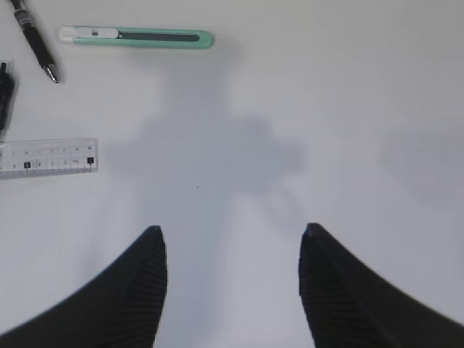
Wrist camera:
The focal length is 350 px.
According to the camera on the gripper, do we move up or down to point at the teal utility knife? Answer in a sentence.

Shift up.

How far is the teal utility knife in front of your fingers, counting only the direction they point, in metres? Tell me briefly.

0.228 m in the pointing direction.

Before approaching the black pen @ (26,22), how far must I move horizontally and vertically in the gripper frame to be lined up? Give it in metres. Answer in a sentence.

The gripper should go 0.171 m to the left and 0.054 m up.

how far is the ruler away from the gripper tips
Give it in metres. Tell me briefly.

Close to 0.231 m.

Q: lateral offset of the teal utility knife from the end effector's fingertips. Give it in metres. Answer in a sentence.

It comes to 0.070 m to the left.

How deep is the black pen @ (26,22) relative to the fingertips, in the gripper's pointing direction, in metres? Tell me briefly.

The black pen @ (26,22): 0.236 m.

